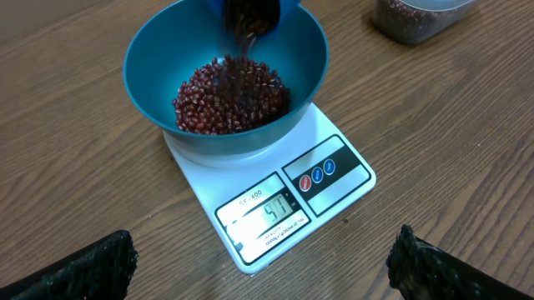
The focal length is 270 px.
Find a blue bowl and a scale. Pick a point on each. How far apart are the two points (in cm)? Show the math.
Blue bowl: at (180, 38), depth ≈ 27.0 cm
Scale: at (273, 191), depth ≈ 24.9 cm
Gap in the image plane ≈ 17.6 cm
Depth gap = 27.0 - 24.9 = 2.1 cm
Total distance = √(gap in the image plane² + depth gap²) = √(17.6² + 2.1²) = 17.7 cm
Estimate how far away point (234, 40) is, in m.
0.292
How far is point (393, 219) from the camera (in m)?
0.252
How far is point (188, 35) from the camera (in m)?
0.274
